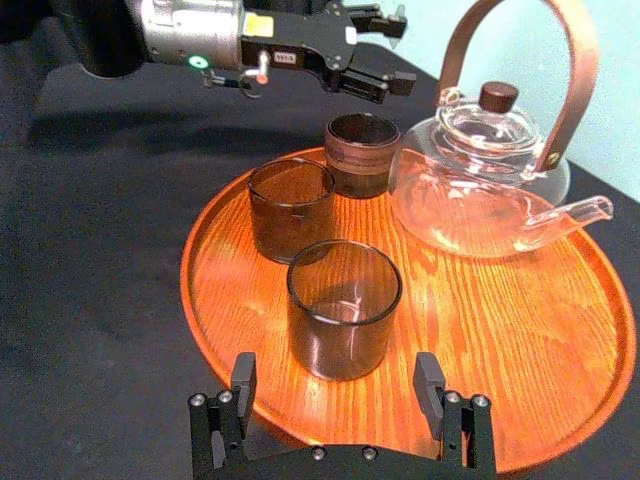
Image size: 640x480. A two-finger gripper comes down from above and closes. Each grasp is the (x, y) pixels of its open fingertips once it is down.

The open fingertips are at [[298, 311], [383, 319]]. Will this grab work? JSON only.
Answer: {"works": false, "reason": "too_narrow"}

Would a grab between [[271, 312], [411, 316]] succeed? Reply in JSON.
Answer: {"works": true}

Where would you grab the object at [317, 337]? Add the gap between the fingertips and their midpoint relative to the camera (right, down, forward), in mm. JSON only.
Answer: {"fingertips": [[271, 303], [412, 316]], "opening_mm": 86, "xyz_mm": [12, 39, 241]}

